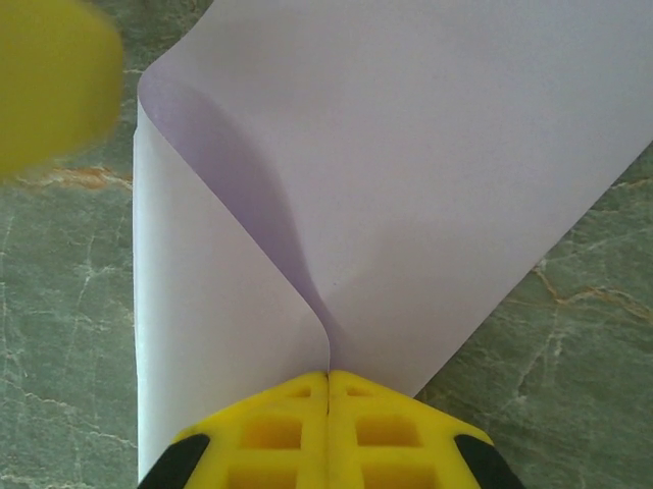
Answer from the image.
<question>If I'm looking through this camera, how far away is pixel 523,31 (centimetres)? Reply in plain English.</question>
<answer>The depth of pixel 523,31 is 8.7 centimetres.</answer>
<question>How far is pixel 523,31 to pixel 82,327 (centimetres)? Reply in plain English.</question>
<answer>Pixel 82,327 lies at a distance from pixel 523,31 of about 13.1 centimetres.</answer>
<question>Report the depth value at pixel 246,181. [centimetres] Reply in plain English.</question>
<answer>Looking through the camera, pixel 246,181 is about 9.8 centimetres away.</answer>
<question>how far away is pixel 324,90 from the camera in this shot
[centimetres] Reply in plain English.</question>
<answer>In camera coordinates, pixel 324,90 has a depth of 9.4 centimetres.</answer>
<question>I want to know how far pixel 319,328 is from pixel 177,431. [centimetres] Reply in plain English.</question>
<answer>Taking depth into account, pixel 319,328 and pixel 177,431 are 4.7 centimetres apart.</answer>
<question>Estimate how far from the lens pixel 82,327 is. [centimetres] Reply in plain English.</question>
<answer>Seen from the camera, pixel 82,327 lies at a depth of 10.6 centimetres.</answer>
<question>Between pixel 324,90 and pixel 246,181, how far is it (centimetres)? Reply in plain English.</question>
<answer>A string stretched from pixel 246,181 to pixel 324,90 would measure 2.9 centimetres.</answer>
